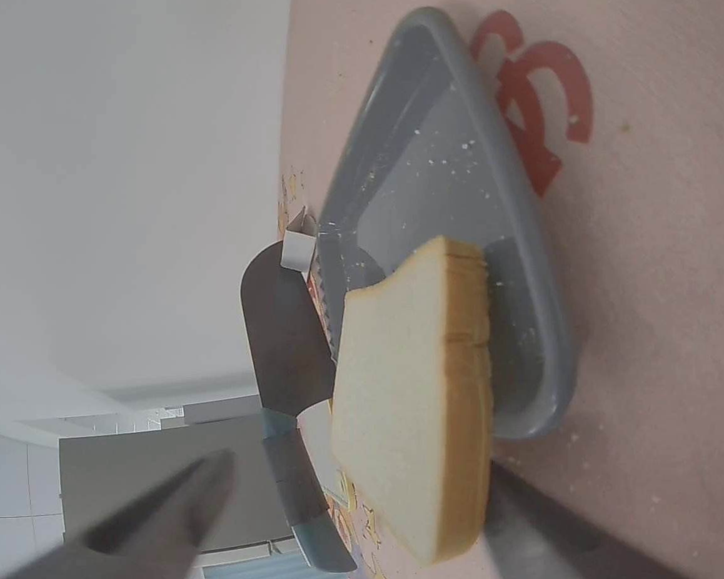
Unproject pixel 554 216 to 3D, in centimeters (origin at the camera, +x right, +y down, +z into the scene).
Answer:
(4.4, -1.6, 6.6)

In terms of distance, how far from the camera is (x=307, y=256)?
28.0cm

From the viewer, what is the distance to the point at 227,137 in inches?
15.88

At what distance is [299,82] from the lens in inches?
11.02

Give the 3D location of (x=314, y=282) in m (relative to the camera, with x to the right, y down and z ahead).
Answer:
(-0.042, -0.006, 0.281)

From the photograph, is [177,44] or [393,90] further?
[177,44]

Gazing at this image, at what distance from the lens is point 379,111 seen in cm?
10.8

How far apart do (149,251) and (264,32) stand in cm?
43.7

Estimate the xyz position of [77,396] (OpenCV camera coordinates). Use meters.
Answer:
(-1.227, 0.463, 1.056)

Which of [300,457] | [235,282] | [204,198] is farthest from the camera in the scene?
[235,282]

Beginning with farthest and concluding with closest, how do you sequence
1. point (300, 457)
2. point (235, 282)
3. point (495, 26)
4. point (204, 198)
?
point (235, 282) > point (204, 198) > point (300, 457) > point (495, 26)

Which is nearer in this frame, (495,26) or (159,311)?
(495,26)

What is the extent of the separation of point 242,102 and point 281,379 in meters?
0.351

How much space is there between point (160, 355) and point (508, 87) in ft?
3.735

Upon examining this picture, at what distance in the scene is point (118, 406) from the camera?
1.281 m

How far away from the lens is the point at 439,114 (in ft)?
0.300

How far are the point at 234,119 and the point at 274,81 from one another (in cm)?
7.5

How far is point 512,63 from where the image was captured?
0.213ft

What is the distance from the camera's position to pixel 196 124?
368mm

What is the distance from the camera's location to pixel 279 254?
12.12 inches

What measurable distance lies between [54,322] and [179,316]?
0.342 meters

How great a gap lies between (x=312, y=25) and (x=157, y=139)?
0.275 m

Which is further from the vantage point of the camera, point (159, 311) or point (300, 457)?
point (159, 311)
